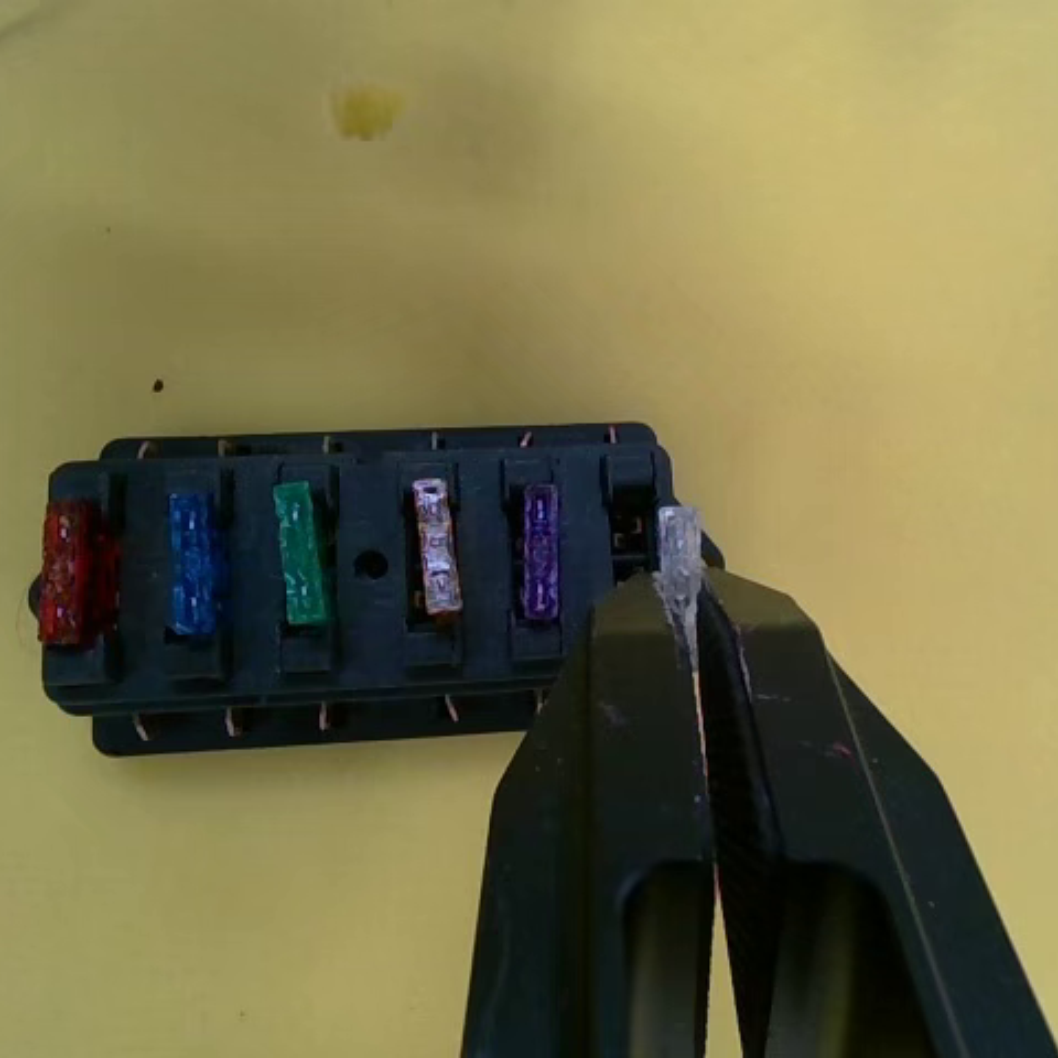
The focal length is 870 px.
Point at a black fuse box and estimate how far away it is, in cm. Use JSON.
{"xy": [386, 671], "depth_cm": 12.2}
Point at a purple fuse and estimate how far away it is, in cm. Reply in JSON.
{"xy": [543, 501], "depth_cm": 12.4}
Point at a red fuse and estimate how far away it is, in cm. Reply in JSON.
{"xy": [71, 600], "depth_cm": 11.1}
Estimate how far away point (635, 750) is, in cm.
6.5
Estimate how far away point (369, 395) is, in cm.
15.2
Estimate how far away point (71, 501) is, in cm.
11.5
